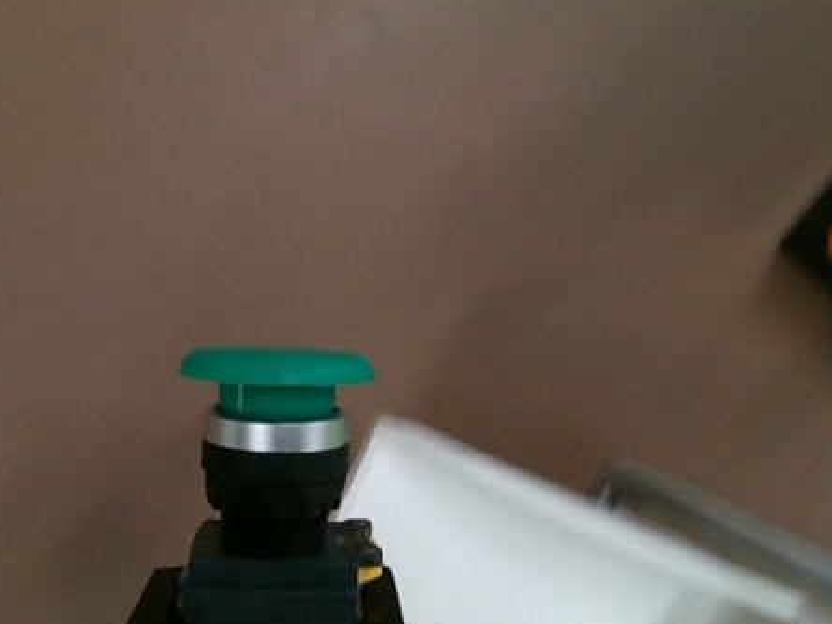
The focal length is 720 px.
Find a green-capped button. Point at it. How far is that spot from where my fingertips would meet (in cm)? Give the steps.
Where the fingertips would meet: pixel (271, 604), depth ≈ 16.4 cm
Green-capped button: pixel (267, 384), depth ≈ 13.0 cm
Ahead = object depth − fingertip depth = 13.0 − 16.4 = -3.4 cm
Right of the fingertips ≈ 0.2 cm
Down from the fingertips ≈ -5.2 cm
Straight-line distance = √(ahead² + right² + down²) = √((-3.4)² + 0.2² + (-5.2)²) = 6.2 cm
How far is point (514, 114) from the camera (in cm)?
34.1
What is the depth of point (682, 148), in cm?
35.0
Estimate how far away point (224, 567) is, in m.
0.13
